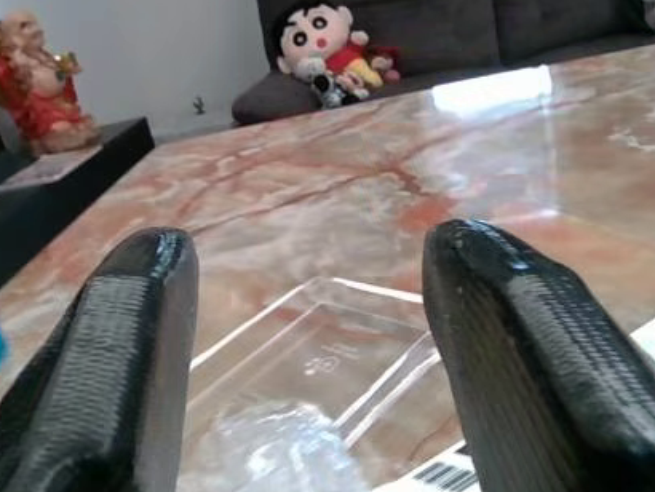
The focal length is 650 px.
In the depth comparison of the spot at pixel (x=262, y=425) and the spot at pixel (x=355, y=248), the closer one is the spot at pixel (x=262, y=425).
In the depth comparison of the spot at pixel (x=593, y=155) and the spot at pixel (x=444, y=114), the closer one is the spot at pixel (x=593, y=155).
In the depth comparison of the spot at pixel (x=240, y=481) and the spot at pixel (x=435, y=484), the closer one is the spot at pixel (x=240, y=481).
The spot at pixel (x=365, y=242) lies at roughly 46.4 cm from the camera.
In the real scene, the spot at pixel (x=444, y=114) and the spot at pixel (x=435, y=484) are separated by 56.5 cm, point to point.
Straight-line distance, the spot at pixel (x=355, y=248) to the spot at pixel (x=593, y=155): 21.0 cm.
